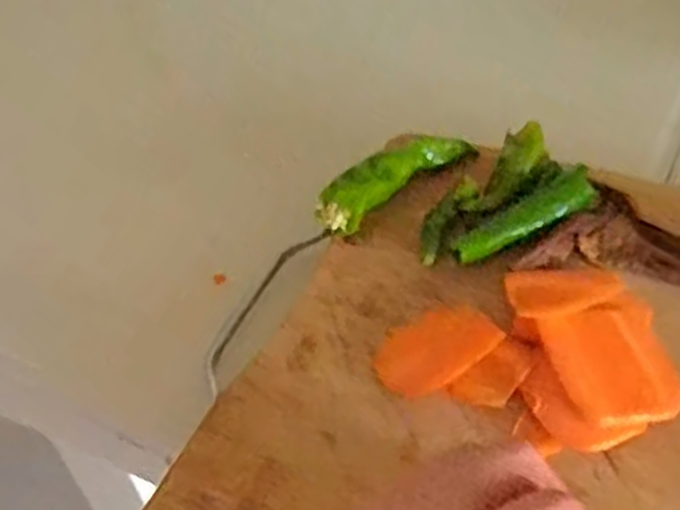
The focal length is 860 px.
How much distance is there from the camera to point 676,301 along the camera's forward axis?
34.6 cm

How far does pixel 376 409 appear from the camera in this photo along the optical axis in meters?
0.324

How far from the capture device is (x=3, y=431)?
1390 millimetres

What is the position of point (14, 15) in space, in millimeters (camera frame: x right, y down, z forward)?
(-244, -179, 643)

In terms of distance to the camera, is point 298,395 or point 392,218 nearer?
point 298,395

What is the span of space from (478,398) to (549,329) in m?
0.038

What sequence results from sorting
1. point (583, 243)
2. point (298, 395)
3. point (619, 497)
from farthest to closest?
point (583, 243) → point (298, 395) → point (619, 497)

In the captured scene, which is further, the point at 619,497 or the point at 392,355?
the point at 392,355

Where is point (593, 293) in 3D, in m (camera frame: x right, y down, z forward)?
(0.102, 0.015, 0.345)

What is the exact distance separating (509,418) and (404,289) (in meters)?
0.077

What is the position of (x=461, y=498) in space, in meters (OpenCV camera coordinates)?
(0.034, 0.069, 0.242)

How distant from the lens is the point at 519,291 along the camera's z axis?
34.3 cm

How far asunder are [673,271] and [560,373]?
0.083 m

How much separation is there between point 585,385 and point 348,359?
9.2 cm

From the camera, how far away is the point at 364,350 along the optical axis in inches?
13.48

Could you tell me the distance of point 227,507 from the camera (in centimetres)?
29.7

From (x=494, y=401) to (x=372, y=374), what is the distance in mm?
49

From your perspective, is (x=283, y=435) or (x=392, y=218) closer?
(x=283, y=435)

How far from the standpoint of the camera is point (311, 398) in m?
0.328

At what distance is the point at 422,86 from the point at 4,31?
0.432m

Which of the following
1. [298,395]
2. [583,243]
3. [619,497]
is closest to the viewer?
[619,497]

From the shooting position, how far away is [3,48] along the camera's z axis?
62.8cm

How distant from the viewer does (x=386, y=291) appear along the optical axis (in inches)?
14.36
